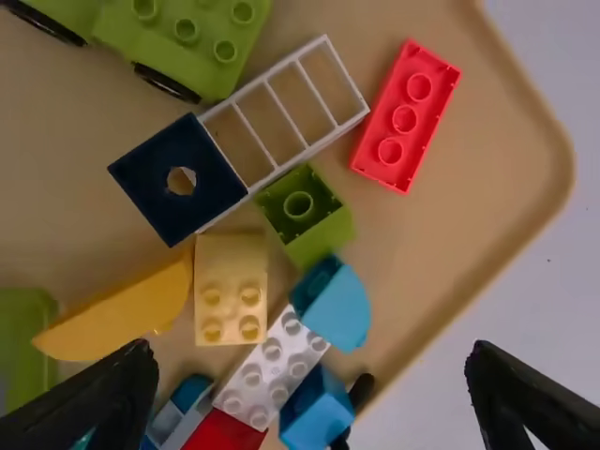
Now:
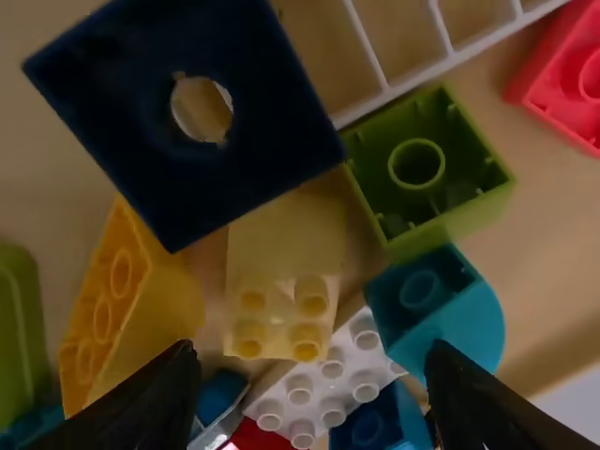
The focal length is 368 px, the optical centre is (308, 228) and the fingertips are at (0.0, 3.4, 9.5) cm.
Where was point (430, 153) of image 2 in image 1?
[305, 198]
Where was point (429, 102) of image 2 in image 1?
[302, 173]
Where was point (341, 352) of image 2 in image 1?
[278, 340]
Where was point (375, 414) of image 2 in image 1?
[309, 389]
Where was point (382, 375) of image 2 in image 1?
[309, 356]
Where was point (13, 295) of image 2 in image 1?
[43, 322]
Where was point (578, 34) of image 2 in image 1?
[371, 131]
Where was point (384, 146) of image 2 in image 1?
[281, 198]
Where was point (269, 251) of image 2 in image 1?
[222, 268]
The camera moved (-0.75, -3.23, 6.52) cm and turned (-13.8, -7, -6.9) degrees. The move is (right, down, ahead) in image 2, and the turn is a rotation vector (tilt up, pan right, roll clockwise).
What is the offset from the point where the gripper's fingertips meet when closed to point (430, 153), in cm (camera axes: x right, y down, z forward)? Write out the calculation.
Same point in image 1: (305, 198)
Lens distortion: small
With the camera's turn undone = (305, 198) rotated by (13.8, 7, 6.9) degrees = (361, 107)
Parallax in x = 361 - 430 = -69 px
Pixels from centre = 361 - 308 = 53 px
Depth = (focal length * move right - pixels from centre * move ahead) / parallax = (368 * (-0.75) - 53 * 6.52) / (-69) = (-276 - 345.56) / (-69) = -621.56 / (-69) = 9.0 cm
Right of the camera = (x - centre x) * depth / focal length = (430 - 308) * 9.0 / 368 = 3.0 cm
Down from the camera = (y - centre y) * depth / focal length = (153 - 228) * 9.0 / 368 = -1.8 cm
Offset = (right, down, depth) - fingertips = (3.0, -1.8, 9.0) - (0.0, 3.4, 9.5) = (3.0, -5.2, -0.5) cm
Between the fingers? no
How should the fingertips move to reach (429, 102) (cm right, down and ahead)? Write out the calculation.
Same point in image 1: (302, 173)
Lens distortion: small
With the camera's turn undone = (302, 173) rotated by (13.8, 7, 6.9) degrees = (361, 79)
Parallax in x = 361 - 429 = -68 px
Pixels from centre = 361 - 308 = 53 px
Depth = (focal length * move right - pixels from centre * move ahead) / parallax = (368 * (-0.75) - 53 * 6.52) / (-68) = (-276 - 345.56) / (-68) = -621.56 / (-68) = 9.1 cm
Right of the camera = (x - centre x) * depth / focal length = (429 - 308) * 9.1 / 368 = 3.0 cm
Down from the camera = (y - centre y) * depth / focal length = (102 - 228) * 9.1 / 368 = -3.1 cm
Offset = (right, down, depth) - fingertips = (3.0, -3.1, 9.1) - (0.0, 3.4, 9.5) = (3.0, -6.5, -0.4) cm
Between the fingers? no
